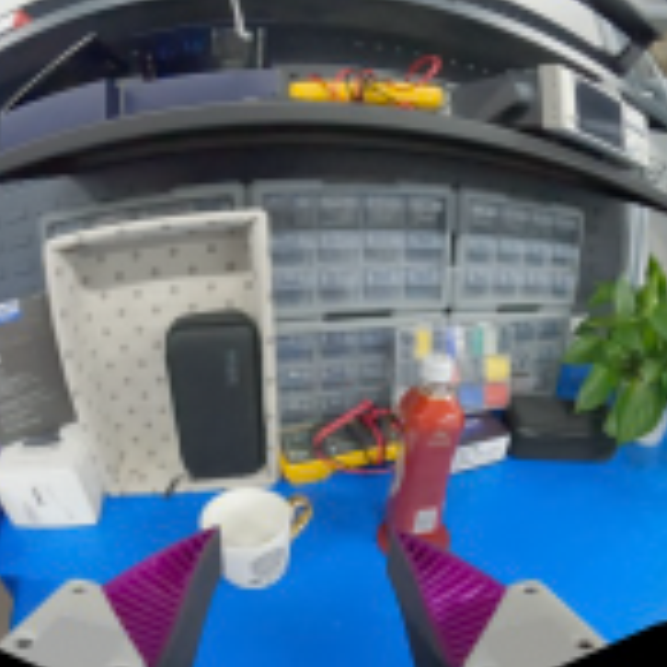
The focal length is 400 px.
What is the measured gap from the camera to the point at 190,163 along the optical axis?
1.799 ft

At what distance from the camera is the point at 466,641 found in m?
0.066

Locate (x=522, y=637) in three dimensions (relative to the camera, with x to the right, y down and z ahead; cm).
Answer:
(4.4, 6.5, 6.1)

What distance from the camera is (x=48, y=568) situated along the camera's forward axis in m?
0.321

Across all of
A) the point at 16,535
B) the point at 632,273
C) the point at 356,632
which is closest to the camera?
the point at 356,632

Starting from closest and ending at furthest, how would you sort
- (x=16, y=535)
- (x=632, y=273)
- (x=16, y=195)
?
(x=16, y=535), (x=16, y=195), (x=632, y=273)

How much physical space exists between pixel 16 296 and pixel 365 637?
75.8cm

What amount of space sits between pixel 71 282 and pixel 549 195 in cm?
80.6

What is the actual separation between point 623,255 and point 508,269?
1.711ft

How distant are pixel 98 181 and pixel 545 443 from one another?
0.803 m

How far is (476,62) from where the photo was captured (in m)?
0.498

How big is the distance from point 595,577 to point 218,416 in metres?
0.504

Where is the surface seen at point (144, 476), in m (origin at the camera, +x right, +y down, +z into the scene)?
(-0.259, 0.193, 0.485)

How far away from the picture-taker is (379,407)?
58.0 cm

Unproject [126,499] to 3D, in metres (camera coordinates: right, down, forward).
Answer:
(-0.276, 0.217, 0.453)

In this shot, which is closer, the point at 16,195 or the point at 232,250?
the point at 232,250

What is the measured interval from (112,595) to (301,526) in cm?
37.2

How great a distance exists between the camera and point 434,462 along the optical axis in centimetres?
35.6

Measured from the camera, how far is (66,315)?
0.380 m

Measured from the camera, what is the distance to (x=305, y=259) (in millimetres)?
516

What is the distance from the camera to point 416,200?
516mm

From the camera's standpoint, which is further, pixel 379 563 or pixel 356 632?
pixel 379 563

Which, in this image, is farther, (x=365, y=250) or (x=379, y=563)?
(x=365, y=250)
